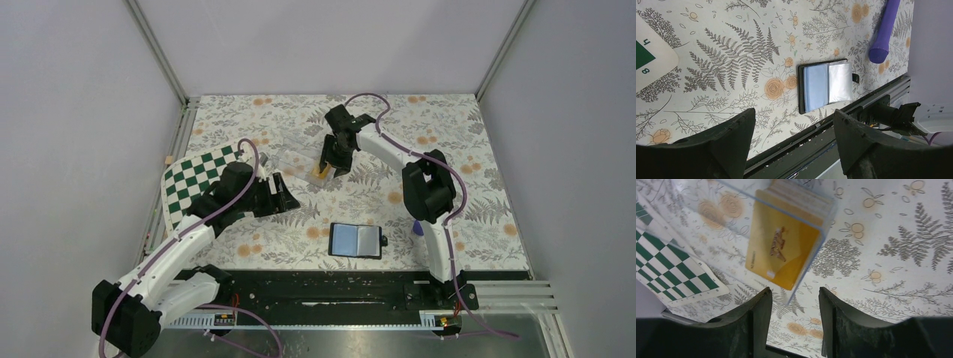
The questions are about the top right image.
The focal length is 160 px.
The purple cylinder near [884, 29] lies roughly 43.7 centimeters from the fingertips.
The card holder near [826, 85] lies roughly 23.1 centimeters from the fingertips.
